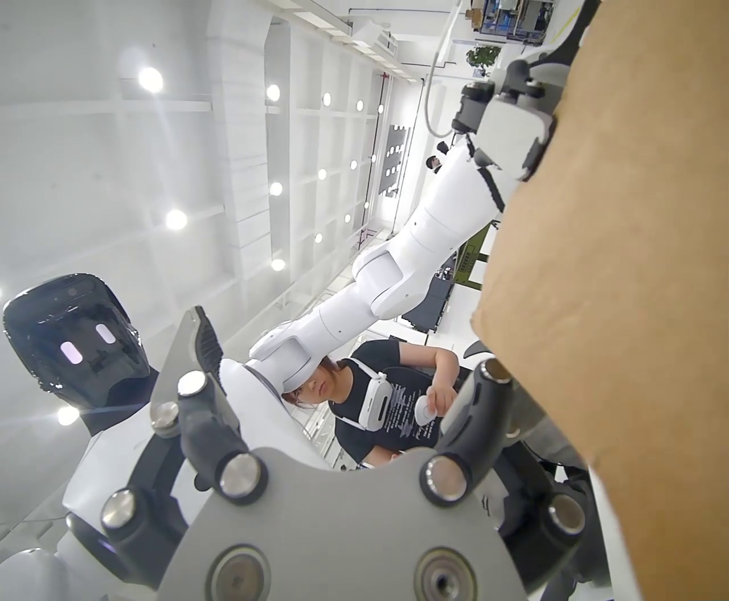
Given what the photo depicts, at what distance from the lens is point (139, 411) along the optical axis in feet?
1.223

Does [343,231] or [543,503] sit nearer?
[543,503]

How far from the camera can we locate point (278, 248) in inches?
207.63

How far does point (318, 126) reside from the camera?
508.3 cm

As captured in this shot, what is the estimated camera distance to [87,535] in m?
0.281

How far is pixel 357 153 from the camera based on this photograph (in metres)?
6.432

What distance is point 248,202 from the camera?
14.181 ft

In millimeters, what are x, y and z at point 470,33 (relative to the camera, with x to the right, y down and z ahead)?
(2036, -4531, 4275)

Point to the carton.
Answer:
[627, 283]

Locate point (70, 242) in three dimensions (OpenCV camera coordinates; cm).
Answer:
(-307.2, -58.7, 278.4)

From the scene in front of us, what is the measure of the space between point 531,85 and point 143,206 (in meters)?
4.366

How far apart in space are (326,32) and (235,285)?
4.623 meters

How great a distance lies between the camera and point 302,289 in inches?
242.94

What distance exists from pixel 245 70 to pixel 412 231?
479.2 centimetres

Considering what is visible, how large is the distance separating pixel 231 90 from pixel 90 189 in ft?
7.235

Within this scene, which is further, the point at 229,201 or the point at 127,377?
the point at 229,201

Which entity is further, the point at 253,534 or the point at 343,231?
the point at 343,231

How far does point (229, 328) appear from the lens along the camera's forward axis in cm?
483.9
